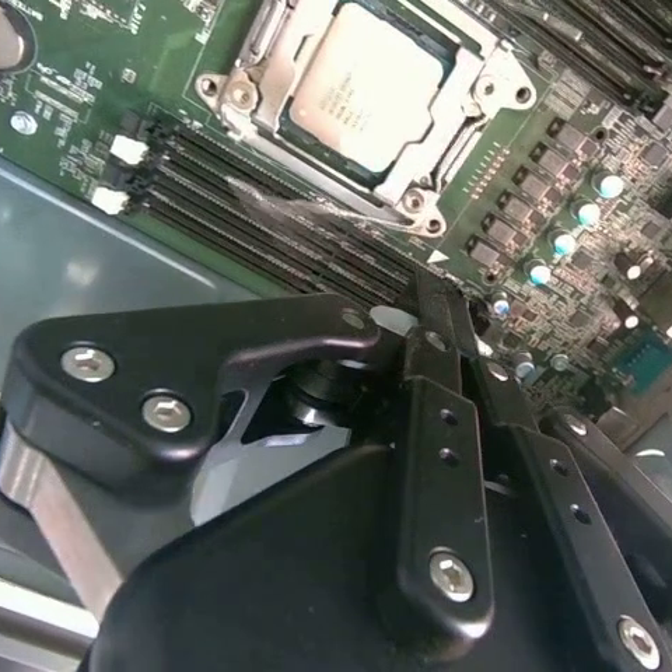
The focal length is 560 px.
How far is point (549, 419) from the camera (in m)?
0.118
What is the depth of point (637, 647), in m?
0.063
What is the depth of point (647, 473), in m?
0.208
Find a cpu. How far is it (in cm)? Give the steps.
Location: (356, 91)
Endpoints: (313, 58), (428, 128)
Size in pixels = √((428 − 313)² + (128 − 58)²) = 135 px
True size ≈ 4.5 cm
Depth = focal length × true size / size in pixels = 560 × 4.5 / 135 = 18.7 cm
